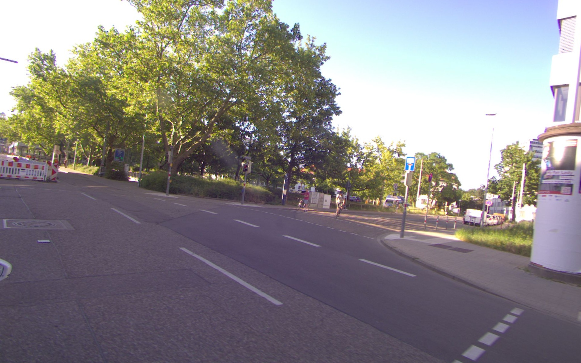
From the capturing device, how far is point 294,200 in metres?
29.5

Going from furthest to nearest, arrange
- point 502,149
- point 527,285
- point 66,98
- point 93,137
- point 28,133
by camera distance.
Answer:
point 502,149, point 28,133, point 93,137, point 66,98, point 527,285

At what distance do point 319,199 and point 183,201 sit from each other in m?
14.5

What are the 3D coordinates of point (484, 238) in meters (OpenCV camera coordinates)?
(9.02, 2.21, 13.94)

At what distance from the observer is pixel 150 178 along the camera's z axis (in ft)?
82.5

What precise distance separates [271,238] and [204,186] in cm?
1704

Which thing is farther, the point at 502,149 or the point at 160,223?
the point at 502,149

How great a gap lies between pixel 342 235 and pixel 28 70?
38.1 metres

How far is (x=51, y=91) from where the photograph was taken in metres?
35.0

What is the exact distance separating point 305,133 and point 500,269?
23837 millimetres

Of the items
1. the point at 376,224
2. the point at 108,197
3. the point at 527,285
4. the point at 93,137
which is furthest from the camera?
the point at 93,137

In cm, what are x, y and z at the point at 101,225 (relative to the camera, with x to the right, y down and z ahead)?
(-476, 86, 747)

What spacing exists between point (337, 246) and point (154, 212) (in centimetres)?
684

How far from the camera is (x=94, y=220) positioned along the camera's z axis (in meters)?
7.97

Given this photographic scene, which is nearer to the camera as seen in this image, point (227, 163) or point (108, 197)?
point (108, 197)

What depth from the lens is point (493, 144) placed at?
2198 centimetres

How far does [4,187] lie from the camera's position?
13139 mm

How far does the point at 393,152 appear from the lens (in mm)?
45131

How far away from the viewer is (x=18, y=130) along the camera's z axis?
57.1 meters

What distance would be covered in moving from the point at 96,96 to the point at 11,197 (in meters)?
25.5

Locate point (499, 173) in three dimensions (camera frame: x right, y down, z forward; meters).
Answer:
(53.45, -3.93, 76.85)

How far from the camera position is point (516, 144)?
7167 cm

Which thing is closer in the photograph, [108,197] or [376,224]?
[108,197]
